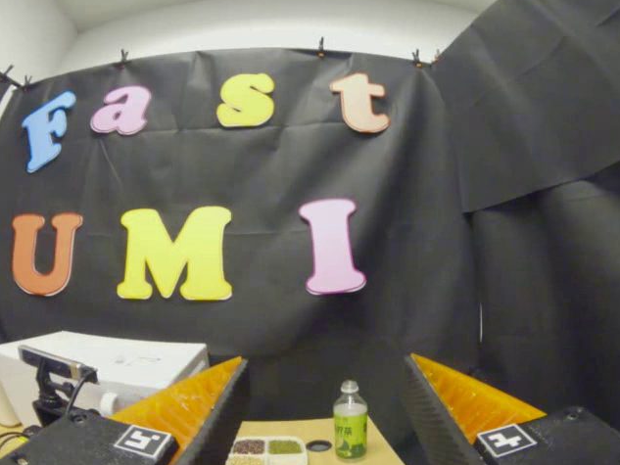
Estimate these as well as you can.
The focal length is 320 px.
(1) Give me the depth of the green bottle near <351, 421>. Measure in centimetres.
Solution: It's 45.5 cm away.
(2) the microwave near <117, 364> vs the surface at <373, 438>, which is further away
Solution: That would be the surface at <373, 438>.
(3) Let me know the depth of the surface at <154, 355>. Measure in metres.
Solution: 0.519 m, roughly.
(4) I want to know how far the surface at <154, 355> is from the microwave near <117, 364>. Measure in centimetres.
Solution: Roughly 9.5 cm in a straight line.
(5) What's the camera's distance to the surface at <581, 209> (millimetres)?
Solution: I'd estimate 472 mm.
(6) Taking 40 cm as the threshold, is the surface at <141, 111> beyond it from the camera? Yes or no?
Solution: yes
